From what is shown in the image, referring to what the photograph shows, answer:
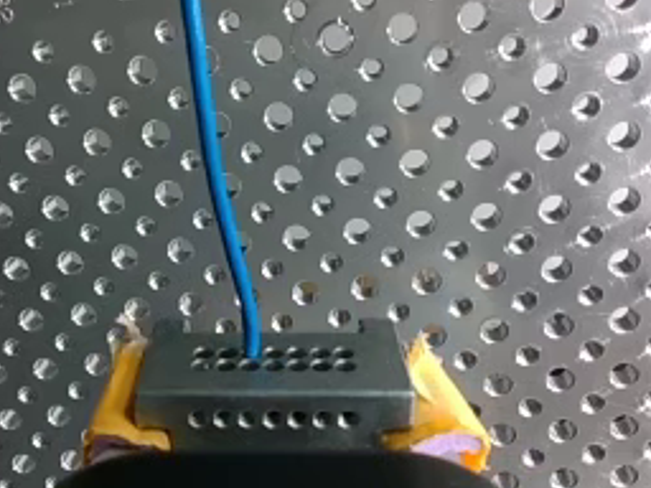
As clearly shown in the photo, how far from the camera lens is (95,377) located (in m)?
0.274

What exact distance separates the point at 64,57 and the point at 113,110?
0.071ft

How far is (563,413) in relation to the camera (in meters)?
0.269

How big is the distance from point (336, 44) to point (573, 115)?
0.239ft

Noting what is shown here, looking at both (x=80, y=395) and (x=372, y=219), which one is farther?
(x=80, y=395)

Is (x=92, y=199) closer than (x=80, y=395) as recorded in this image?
Yes

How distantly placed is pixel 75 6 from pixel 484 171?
0.443 ft

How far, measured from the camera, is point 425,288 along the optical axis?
0.847 feet

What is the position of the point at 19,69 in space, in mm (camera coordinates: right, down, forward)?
(-97, -55, 237)

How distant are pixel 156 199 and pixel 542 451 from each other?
160 mm

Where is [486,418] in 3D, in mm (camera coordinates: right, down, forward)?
(56, 61, 271)

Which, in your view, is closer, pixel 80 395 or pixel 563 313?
pixel 563 313

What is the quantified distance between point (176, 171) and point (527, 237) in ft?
0.375

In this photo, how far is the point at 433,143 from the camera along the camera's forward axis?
239mm

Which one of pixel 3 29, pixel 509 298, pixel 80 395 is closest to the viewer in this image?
pixel 3 29

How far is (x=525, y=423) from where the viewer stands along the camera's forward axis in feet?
0.890

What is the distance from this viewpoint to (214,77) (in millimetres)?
235

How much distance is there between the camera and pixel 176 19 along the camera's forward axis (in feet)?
0.754

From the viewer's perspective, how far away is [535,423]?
27.1cm

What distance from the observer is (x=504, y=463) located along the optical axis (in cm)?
27.7

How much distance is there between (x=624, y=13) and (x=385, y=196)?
8.4 centimetres

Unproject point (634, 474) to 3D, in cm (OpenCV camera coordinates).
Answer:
(10.7, 8.1, 27.7)

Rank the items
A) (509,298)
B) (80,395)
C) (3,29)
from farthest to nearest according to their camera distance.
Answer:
(80,395) > (509,298) > (3,29)
